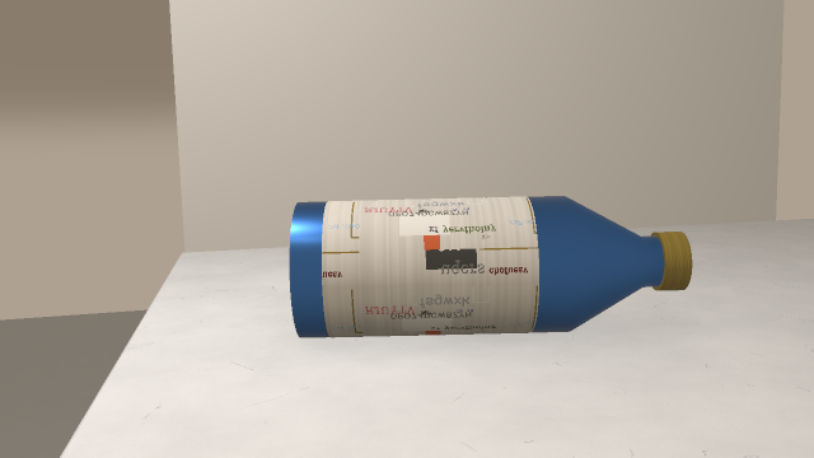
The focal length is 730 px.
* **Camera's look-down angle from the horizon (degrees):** 7
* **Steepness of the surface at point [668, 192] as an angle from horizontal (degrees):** 90
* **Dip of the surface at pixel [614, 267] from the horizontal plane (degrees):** 87
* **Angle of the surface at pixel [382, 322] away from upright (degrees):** 40
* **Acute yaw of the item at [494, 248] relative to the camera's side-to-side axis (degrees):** 0
